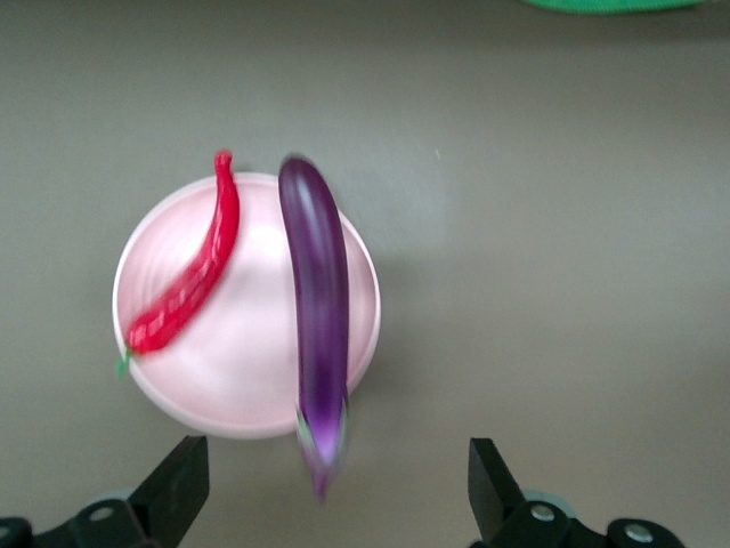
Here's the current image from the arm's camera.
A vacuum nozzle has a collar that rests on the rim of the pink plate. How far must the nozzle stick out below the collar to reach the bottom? About 0.6 in
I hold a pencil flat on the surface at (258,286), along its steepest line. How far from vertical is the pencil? About 89°
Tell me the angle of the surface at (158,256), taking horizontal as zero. About 21°
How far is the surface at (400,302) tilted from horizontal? About 0°
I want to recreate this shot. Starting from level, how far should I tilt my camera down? About 82°
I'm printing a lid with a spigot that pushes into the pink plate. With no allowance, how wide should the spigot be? About 7.4 in
